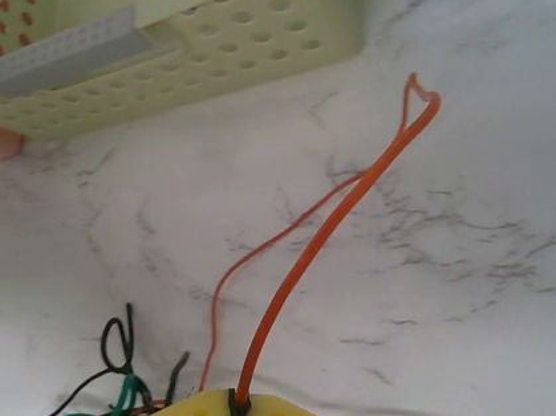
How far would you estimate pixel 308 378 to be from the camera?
20.5 centimetres

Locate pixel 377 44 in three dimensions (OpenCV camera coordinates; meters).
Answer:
(0.042, -0.069, 0.227)

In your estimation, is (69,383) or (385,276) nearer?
(385,276)

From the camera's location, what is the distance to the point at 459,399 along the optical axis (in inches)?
7.13

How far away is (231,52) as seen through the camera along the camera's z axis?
212 millimetres

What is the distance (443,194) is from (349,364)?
7.3cm

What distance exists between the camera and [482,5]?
212 mm

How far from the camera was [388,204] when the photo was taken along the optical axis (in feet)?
0.684

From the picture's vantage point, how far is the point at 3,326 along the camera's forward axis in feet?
0.940

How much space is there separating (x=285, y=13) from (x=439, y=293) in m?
0.114

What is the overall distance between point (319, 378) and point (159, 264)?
0.094 meters

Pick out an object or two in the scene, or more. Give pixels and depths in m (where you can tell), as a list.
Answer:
- orange wire (340, 209)
- baskets (208, 45): 0.204 m

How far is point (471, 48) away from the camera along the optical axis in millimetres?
210

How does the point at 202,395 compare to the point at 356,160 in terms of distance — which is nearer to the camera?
the point at 202,395

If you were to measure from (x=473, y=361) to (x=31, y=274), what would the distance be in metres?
0.232

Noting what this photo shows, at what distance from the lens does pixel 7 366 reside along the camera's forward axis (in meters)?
0.277

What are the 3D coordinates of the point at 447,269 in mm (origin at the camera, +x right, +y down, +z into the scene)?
(61, 22, 193)

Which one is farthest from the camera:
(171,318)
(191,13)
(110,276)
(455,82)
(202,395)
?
(110,276)
